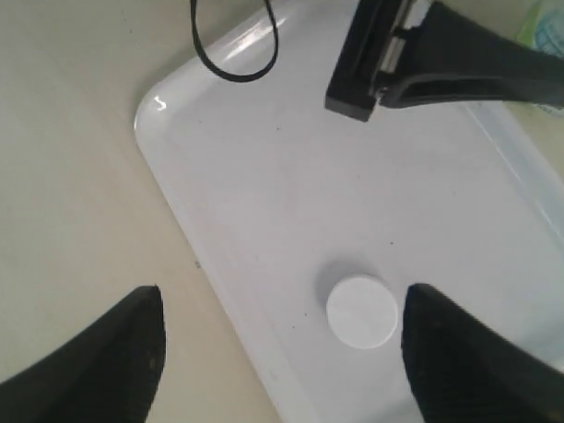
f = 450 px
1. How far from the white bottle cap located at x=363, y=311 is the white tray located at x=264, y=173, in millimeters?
107 millimeters
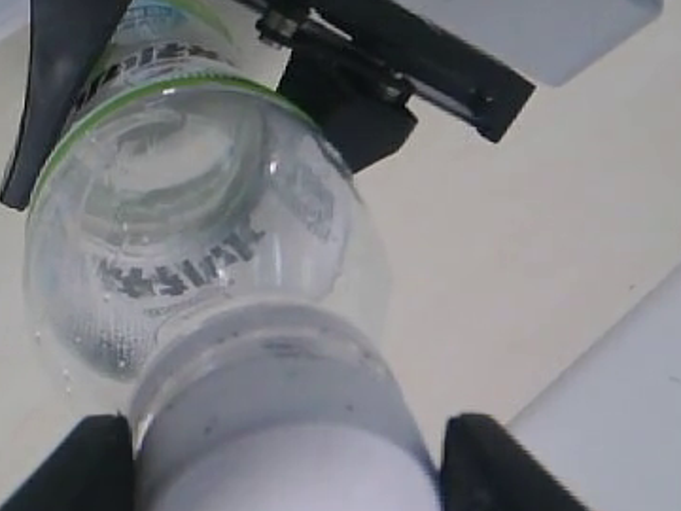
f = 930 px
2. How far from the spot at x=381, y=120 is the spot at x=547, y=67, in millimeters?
71 millimeters
